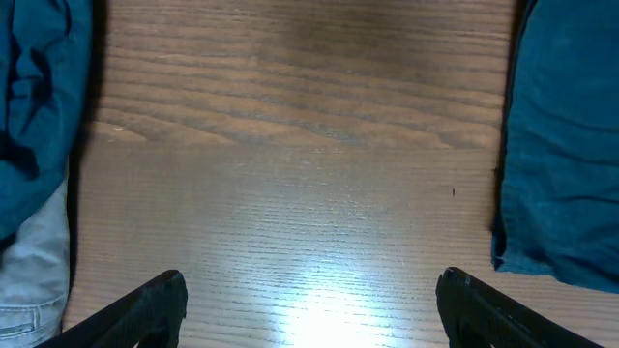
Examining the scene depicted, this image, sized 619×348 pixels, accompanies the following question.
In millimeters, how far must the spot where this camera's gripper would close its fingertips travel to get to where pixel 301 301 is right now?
187

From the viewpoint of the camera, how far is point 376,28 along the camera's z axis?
9.80 inches

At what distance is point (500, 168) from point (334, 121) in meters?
0.141

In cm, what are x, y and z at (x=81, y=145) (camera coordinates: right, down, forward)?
(-19.4, -2.5, 26.1)

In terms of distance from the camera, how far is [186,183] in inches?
10.30

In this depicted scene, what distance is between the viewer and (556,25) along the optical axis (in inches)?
9.62

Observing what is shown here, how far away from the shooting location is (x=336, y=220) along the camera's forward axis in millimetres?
261

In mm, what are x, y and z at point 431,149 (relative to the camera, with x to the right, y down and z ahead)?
(97, -21, 255)

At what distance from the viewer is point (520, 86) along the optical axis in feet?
0.815

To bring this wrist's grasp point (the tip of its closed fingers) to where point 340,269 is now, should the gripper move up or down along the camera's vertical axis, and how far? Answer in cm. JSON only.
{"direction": "down", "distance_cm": 4.6}

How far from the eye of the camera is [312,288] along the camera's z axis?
266 mm

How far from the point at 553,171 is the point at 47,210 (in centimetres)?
40.3

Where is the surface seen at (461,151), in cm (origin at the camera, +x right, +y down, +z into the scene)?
(12.1, -1.9, 25.5)

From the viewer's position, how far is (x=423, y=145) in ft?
0.837

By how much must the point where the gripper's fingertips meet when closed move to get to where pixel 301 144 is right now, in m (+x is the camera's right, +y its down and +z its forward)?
(-0.008, -0.058, 0.162)

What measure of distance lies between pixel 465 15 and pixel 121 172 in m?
0.308

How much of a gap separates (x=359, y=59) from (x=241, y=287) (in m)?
0.213

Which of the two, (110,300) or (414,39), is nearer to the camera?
(414,39)

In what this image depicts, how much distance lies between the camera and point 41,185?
0.230 m

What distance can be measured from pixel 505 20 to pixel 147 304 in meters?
0.300

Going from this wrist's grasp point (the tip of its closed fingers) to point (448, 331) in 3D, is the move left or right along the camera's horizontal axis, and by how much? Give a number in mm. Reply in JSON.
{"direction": "right", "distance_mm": 40}

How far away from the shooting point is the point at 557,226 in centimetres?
25.6

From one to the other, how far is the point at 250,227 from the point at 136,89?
0.483 ft
